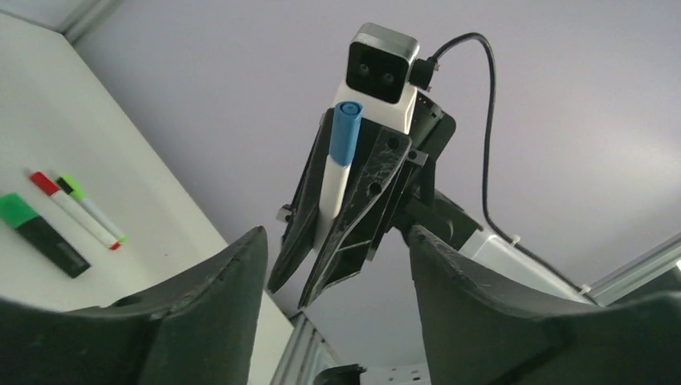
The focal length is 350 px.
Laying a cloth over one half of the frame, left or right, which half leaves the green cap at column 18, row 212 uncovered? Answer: right
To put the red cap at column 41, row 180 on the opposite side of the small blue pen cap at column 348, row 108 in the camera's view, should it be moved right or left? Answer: right
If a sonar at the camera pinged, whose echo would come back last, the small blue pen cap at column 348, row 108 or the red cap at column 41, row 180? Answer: the red cap
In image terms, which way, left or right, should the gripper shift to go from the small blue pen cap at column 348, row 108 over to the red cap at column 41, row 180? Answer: left
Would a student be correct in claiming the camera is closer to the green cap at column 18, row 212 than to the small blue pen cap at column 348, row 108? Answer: no
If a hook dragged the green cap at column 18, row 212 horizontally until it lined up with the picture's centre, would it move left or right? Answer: right
